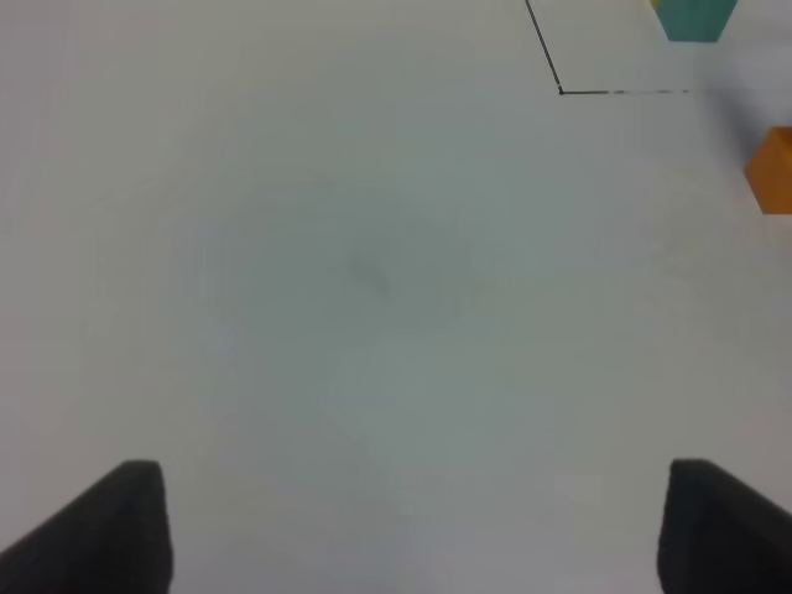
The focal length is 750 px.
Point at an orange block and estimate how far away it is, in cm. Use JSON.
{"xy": [769, 172], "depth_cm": 48.4}
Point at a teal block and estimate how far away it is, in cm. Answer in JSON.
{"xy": [699, 21], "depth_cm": 57.0}
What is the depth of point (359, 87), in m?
0.522
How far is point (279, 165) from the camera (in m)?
0.473
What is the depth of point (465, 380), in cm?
39.7
